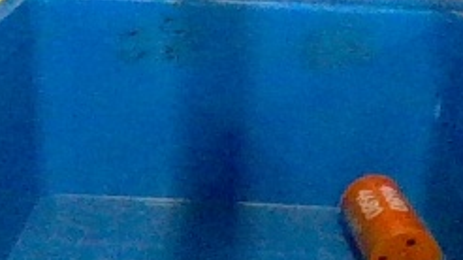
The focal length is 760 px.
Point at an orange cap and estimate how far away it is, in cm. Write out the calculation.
Position in the image: (390, 232)
Edge pixels: (358, 253), (418, 215)
Size in the image = √((418 - 358)² + (253 - 215)²) = 71 px
True size ≈ 4.4 cm
Depth = focal length · true size / size in the image = 760 · 4.4 / 71 = 47.1 cm
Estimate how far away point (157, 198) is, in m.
0.570
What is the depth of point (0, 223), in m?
0.474
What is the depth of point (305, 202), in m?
0.571
